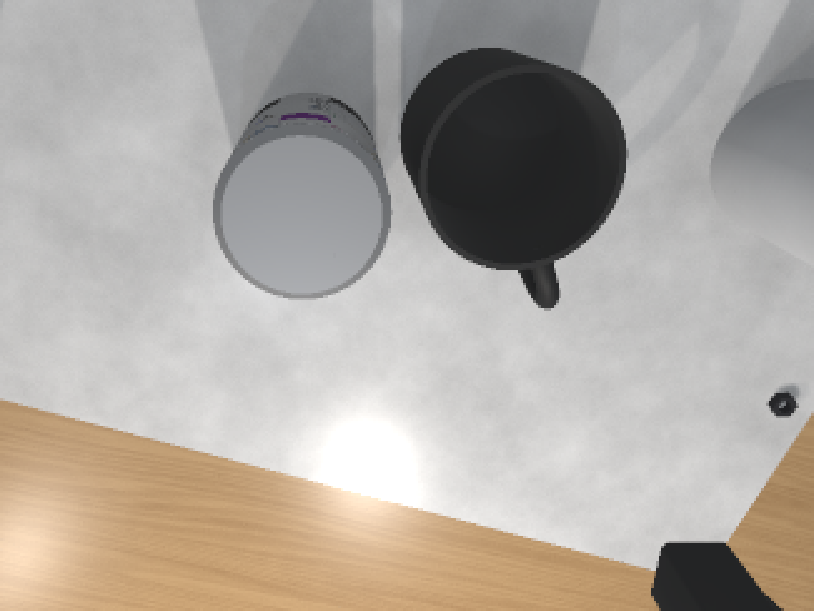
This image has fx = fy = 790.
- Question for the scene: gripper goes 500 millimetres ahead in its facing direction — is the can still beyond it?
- No.
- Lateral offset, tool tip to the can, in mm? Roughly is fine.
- 3 millimetres to the left.
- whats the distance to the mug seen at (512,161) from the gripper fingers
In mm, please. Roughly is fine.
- About 347 millimetres.
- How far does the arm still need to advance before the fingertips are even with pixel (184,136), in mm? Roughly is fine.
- About 337 millimetres.
